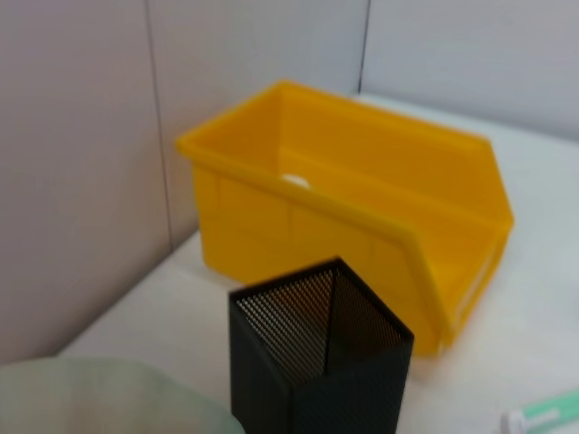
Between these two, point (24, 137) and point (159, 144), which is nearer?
point (24, 137)

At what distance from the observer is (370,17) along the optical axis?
755mm

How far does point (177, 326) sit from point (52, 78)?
191 mm

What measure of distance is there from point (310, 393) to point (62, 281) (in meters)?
0.222

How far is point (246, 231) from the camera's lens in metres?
0.441

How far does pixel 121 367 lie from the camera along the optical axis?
34.2 centimetres

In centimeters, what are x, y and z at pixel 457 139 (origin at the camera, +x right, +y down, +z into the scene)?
(12.3, -5.7, 45.0)

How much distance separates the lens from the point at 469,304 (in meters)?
0.424

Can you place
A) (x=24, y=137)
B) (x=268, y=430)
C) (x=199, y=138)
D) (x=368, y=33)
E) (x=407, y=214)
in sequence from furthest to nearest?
(x=368, y=33)
(x=407, y=214)
(x=199, y=138)
(x=24, y=137)
(x=268, y=430)

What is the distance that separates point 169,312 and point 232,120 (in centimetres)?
15.2

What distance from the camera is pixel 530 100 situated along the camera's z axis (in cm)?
72.6

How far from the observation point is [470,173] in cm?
45.7

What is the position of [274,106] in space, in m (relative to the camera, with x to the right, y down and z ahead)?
(-0.012, -0.092, 0.508)

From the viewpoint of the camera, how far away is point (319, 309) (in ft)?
1.181

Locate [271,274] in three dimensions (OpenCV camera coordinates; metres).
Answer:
(-0.013, 0.043, 0.454)

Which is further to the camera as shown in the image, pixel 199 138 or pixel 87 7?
pixel 199 138

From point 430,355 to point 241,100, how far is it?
0.933 feet

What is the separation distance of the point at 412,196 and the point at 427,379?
149 millimetres

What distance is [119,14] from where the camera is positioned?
0.390m

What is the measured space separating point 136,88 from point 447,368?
29.1 centimetres

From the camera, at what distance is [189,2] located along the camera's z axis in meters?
0.447

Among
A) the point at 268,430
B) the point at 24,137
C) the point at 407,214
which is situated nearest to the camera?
the point at 268,430

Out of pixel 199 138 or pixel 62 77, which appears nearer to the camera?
pixel 62 77
